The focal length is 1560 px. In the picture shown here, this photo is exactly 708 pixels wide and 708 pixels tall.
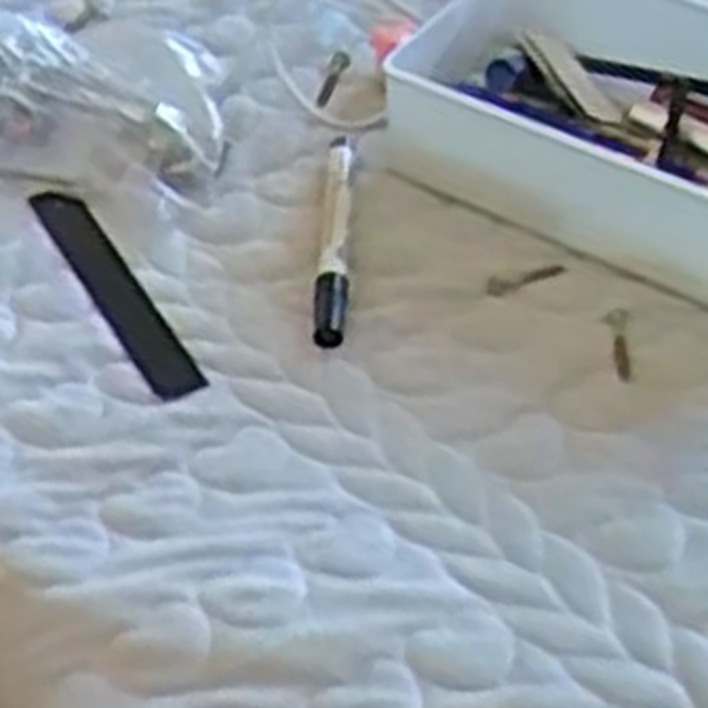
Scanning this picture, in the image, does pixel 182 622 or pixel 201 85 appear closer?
pixel 182 622

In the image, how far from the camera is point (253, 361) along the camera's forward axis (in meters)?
0.693

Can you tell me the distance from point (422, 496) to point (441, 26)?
0.293m

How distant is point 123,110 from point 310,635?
31.0 cm

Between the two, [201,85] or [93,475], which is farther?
[201,85]

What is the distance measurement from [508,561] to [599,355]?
0.126 m

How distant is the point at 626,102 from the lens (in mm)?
819

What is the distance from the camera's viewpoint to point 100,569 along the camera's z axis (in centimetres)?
60.5

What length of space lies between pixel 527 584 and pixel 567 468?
61 millimetres

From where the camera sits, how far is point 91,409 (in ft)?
2.186

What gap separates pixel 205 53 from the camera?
833 millimetres

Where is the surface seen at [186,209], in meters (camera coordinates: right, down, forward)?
(-0.079, -0.067, 0.750)

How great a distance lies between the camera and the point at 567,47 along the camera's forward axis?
0.821 m

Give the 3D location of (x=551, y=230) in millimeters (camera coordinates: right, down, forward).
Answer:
(93, -58, 749)

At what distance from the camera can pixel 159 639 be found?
582 millimetres

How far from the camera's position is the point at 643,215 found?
28.41 inches

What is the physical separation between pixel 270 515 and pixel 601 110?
310mm

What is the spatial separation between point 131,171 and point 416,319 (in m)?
0.161

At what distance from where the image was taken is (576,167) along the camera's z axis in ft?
2.381

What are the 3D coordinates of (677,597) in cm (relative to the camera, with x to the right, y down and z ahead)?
(12.6, 9.5, 60.2)
